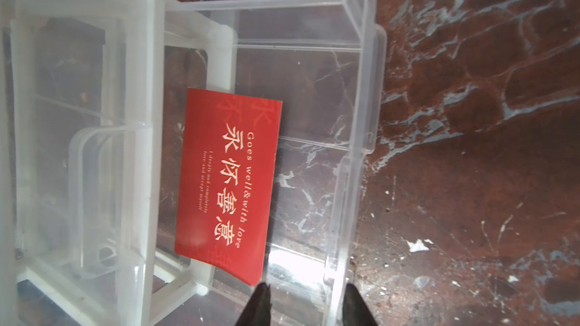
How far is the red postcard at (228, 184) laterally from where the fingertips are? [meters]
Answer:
It's 0.065 m left.
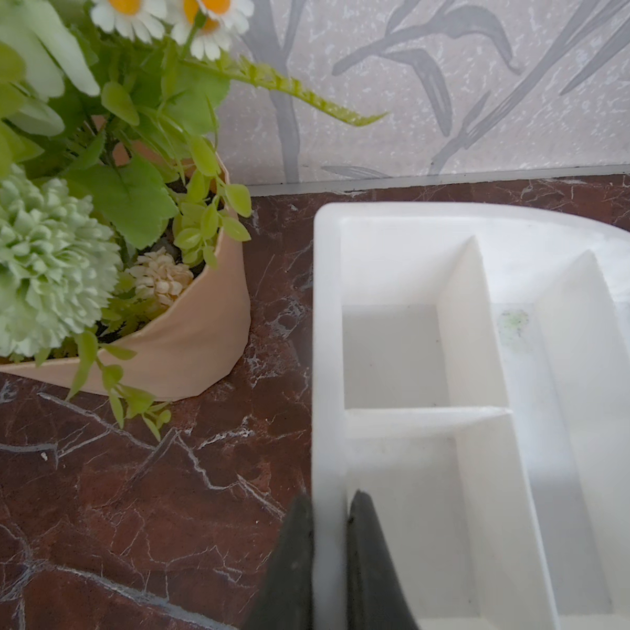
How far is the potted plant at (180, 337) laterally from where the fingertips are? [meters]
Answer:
It's 0.099 m left.
